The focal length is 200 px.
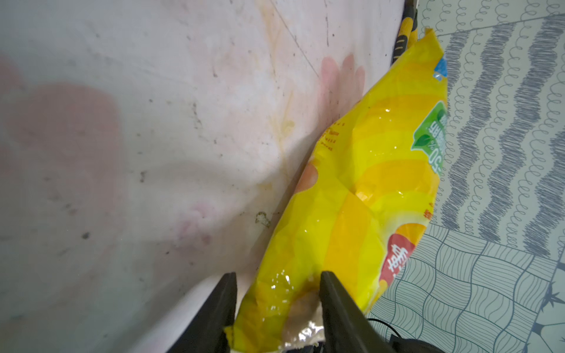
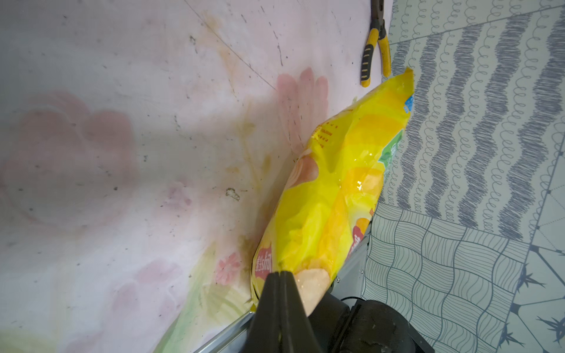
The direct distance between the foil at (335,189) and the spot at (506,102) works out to 16.5 inches.
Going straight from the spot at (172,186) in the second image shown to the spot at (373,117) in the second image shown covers 6.0 inches.
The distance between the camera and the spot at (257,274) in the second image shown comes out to 5.9 inches.
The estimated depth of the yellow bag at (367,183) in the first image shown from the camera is 4.7 inches.
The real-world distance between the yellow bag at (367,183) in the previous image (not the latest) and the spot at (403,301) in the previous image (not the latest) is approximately 19.5 inches.
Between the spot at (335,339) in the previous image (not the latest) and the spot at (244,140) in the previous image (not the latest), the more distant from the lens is the spot at (244,140) in the previous image (not the latest).
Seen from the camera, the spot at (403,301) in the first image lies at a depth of 18.1 inches.
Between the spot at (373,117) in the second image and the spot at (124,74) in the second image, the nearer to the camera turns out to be the spot at (124,74) in the second image.
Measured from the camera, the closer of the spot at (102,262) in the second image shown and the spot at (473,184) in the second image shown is the spot at (102,262) in the second image shown.
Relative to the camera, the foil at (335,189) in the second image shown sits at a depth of 5.2 inches.
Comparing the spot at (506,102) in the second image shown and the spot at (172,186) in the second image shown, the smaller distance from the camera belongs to the spot at (172,186) in the second image shown.
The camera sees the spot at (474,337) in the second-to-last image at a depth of 15.2 inches.
